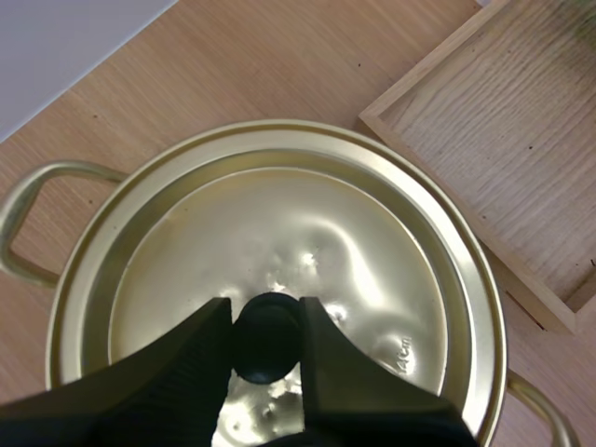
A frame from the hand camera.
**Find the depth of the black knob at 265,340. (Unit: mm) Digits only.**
115

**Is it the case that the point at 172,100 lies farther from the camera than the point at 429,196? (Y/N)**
Y

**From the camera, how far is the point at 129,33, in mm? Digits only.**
236

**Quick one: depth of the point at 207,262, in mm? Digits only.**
143

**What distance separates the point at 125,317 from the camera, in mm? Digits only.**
143

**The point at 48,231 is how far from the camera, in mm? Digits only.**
219

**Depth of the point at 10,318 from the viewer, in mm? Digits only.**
211

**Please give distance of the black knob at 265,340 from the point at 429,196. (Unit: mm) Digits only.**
83

